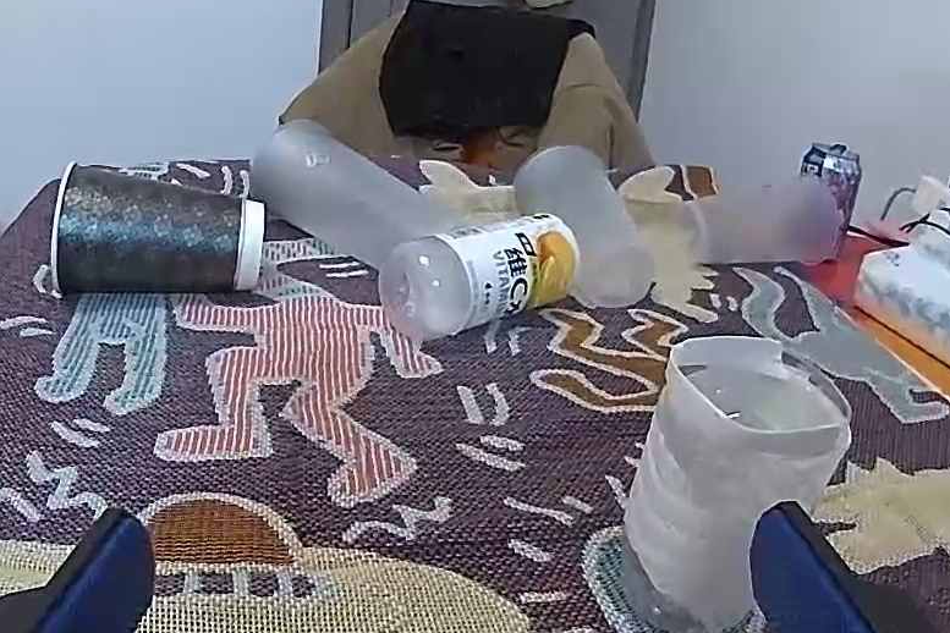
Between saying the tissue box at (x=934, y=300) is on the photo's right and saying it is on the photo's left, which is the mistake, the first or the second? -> the second
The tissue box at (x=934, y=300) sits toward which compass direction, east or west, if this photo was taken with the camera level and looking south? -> west
